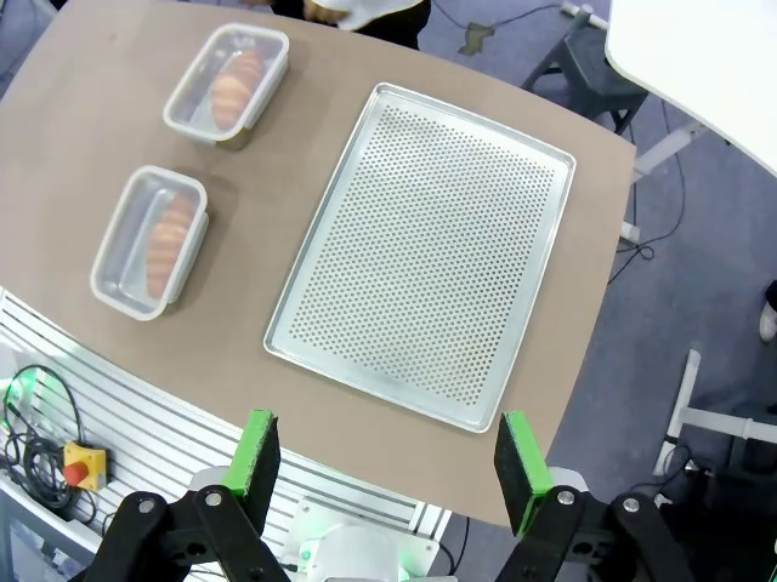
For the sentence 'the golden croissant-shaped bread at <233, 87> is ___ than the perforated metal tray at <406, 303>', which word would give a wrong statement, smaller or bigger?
Bigger.
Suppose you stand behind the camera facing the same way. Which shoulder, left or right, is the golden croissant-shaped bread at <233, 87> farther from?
Right.
